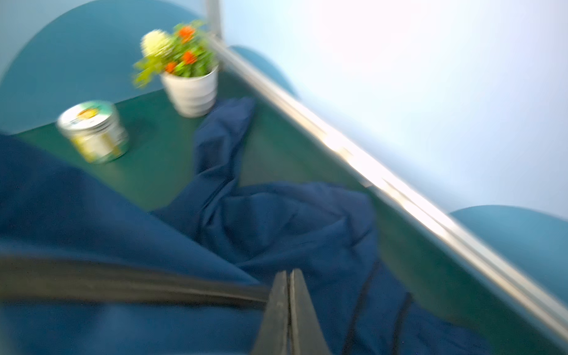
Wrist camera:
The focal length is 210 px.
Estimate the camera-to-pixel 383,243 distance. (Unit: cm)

~43.7 cm

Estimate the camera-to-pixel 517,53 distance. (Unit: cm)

~24.5 cm

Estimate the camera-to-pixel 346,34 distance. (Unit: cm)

~38.2 cm

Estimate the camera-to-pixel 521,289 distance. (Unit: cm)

~33.9 cm

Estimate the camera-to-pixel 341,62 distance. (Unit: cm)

~41.5 cm

